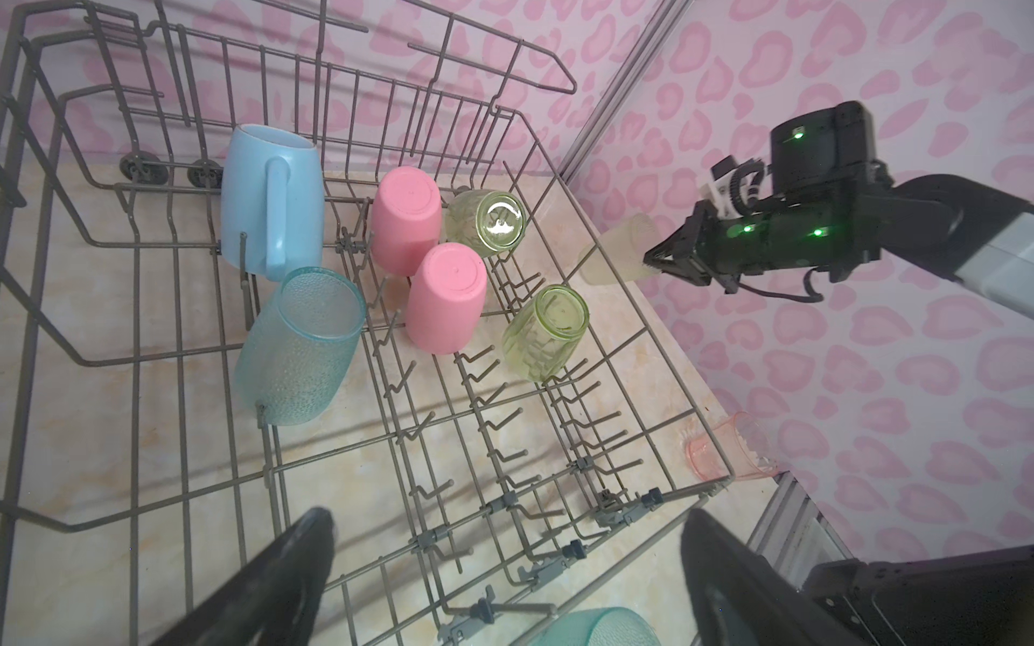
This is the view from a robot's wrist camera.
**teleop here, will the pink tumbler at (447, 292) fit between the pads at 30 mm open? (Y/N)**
N.

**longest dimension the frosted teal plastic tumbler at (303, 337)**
About 125 mm.

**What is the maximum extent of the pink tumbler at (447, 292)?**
About 113 mm.

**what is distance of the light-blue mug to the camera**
About 282 mm.

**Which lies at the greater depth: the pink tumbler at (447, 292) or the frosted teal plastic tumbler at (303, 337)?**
The pink tumbler.

